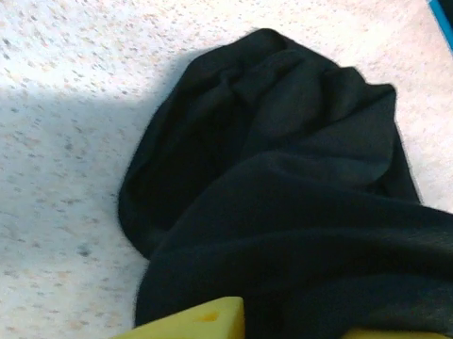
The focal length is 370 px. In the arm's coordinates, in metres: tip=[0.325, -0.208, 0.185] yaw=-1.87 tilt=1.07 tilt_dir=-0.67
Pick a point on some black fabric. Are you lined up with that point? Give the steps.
Black fabric: at (316, 159)
Where the gripper would land, going straight down: (280, 316)
Gap right in the image ≈ 0.087 m
Gap up in the image ≈ 0.120 m
Image right, in the arm's axes = (cos(yaw), sin(yaw)) = (cos(-1.87), sin(-1.87)) = (-0.295, -0.956)
Image up, in the arm's axes = (-sin(yaw), cos(yaw)) = (0.956, -0.295)
Move = gap right × image right + gap up × image up = 0.087 × (-0.295, -0.956) + 0.120 × (0.956, -0.295) = (0.089, -0.119) m
Target = tip + move = (0.325, -0.208) + (0.089, -0.119) = (0.414, -0.327) m
Distance to move = √(0.089² + (-0.119)²) = 0.149 m
Lined up (within 0.02 m)? 0.149 ≥ 0.02, so no
